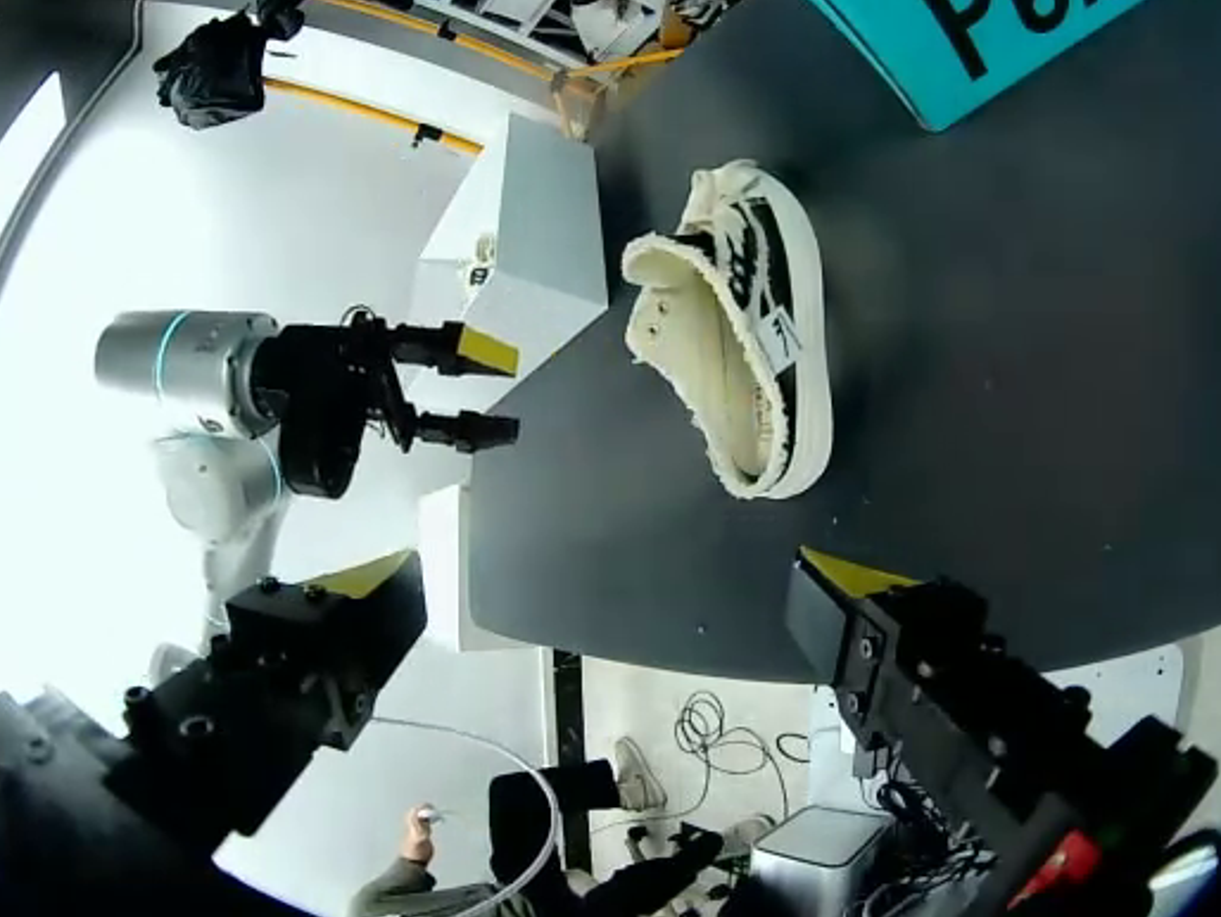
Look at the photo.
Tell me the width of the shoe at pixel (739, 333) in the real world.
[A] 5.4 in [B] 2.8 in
A
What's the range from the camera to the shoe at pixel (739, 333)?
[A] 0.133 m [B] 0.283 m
B
